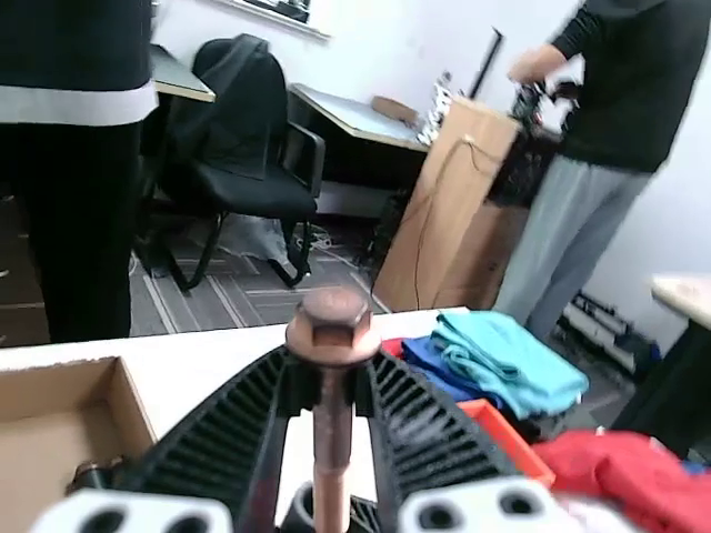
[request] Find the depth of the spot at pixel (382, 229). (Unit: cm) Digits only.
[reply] 222.1
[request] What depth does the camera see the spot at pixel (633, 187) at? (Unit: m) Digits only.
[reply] 1.557
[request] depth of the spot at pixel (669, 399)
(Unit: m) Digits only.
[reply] 1.475
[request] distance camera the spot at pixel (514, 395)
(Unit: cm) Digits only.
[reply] 52.0
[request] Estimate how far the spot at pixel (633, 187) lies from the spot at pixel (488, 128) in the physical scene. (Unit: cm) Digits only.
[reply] 48.3
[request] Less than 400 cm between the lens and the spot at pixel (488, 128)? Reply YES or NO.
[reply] YES
